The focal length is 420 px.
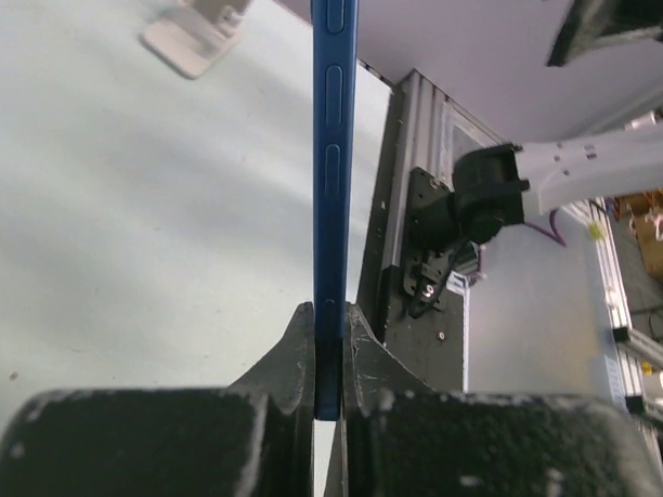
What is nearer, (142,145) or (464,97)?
(142,145)

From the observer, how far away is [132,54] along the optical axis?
0.41m

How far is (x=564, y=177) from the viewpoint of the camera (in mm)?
409

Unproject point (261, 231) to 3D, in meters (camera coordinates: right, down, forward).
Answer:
(-0.069, -0.017, 0.419)

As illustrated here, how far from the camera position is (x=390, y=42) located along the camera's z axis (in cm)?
66.7

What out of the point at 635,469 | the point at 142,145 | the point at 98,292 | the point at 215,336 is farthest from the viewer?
the point at 142,145

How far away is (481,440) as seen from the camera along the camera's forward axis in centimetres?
3.2

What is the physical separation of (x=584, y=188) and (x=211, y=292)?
36.6 centimetres

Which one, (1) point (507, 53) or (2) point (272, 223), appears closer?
(2) point (272, 223)

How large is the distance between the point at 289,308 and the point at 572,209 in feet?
2.33

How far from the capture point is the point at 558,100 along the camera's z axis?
2.306 ft

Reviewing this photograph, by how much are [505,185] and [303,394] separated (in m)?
0.40

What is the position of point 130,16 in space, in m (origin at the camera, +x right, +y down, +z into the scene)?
(-0.203, -0.234, 0.428)

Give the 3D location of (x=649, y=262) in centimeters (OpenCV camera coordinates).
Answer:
(243.5, 10.8, 318.5)

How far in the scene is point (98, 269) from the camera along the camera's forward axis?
32.4 centimetres

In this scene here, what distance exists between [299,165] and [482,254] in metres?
0.30

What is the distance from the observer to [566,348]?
0.65 m

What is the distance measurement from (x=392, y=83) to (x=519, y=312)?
0.41m

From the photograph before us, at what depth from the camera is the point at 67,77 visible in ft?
1.21

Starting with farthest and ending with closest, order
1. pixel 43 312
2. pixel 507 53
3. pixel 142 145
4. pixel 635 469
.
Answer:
pixel 507 53 > pixel 142 145 > pixel 43 312 > pixel 635 469

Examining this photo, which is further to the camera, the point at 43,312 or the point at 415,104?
the point at 415,104

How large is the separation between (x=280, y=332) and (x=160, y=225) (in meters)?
0.14

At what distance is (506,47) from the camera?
644 mm
